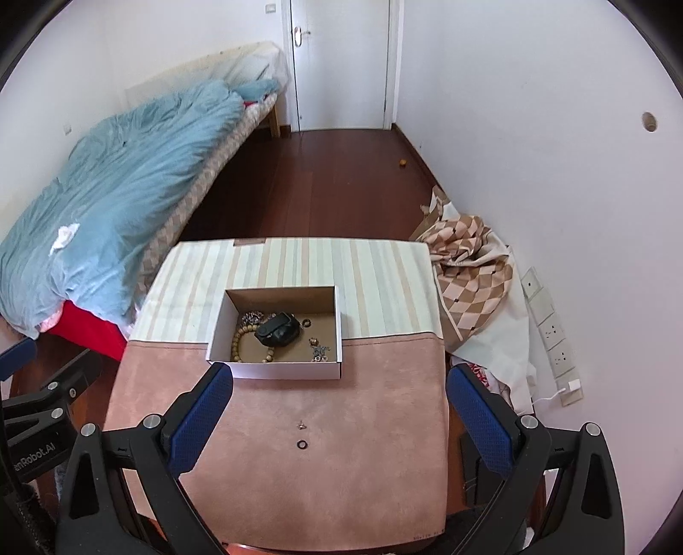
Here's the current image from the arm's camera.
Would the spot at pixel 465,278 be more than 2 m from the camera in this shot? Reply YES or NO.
NO.
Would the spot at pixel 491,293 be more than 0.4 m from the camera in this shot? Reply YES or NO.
YES.
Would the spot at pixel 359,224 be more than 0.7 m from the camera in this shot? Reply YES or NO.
YES.
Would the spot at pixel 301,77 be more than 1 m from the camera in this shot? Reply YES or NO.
YES.
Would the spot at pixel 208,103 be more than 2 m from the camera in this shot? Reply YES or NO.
NO.
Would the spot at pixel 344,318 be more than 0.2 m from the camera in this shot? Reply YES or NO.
YES.
